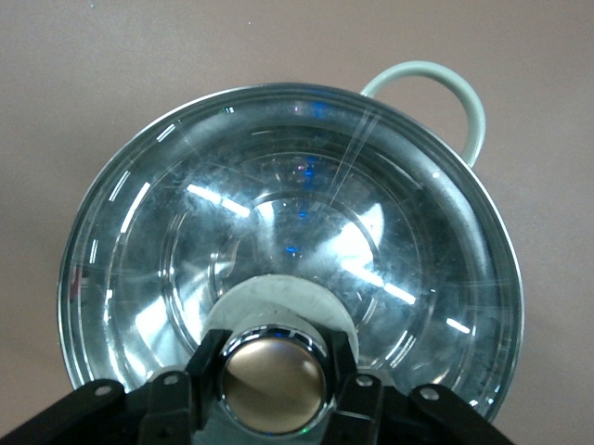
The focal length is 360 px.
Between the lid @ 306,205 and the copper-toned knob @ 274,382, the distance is 4.4 in.
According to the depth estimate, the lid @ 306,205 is 8.6 in from the camera.
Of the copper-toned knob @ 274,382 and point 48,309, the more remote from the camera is point 48,309.
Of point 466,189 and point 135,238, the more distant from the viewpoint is point 135,238.
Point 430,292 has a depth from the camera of 8.2 in.
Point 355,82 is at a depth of 11.8 in.
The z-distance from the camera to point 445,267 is 7.8 in.
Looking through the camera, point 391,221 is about 8.2 in away.
